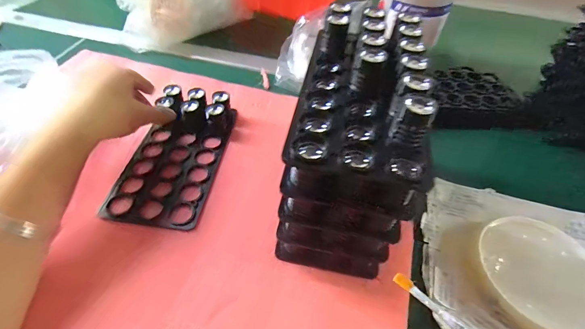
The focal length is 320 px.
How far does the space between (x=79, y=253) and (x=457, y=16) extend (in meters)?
0.834

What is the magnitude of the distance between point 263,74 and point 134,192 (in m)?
0.282

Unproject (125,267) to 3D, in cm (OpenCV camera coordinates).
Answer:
(-15.1, 9.4, 29.2)

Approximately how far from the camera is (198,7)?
51.9 centimetres

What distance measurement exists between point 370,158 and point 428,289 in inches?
6.55

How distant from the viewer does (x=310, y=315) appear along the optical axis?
278 mm

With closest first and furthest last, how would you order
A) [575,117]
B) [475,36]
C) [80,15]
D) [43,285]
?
1. [43,285]
2. [575,117]
3. [475,36]
4. [80,15]

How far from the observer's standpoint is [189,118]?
1.299ft

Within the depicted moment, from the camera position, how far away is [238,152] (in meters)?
0.396

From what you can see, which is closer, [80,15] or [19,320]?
[19,320]

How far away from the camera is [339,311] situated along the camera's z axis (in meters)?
0.282

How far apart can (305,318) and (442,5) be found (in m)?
0.482

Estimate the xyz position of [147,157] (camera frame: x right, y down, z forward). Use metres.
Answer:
(-0.166, -0.009, 0.370)

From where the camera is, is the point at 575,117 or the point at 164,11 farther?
the point at 164,11

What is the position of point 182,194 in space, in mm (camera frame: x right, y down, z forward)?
(-116, 32, 343)

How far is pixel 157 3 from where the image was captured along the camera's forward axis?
0.504 metres

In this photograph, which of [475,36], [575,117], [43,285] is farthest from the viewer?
[475,36]

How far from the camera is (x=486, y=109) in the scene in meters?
0.465

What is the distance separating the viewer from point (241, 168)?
0.379 metres

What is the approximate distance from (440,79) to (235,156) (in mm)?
346

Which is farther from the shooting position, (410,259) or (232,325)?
(410,259)

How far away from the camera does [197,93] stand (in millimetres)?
410

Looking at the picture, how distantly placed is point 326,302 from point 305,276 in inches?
1.16
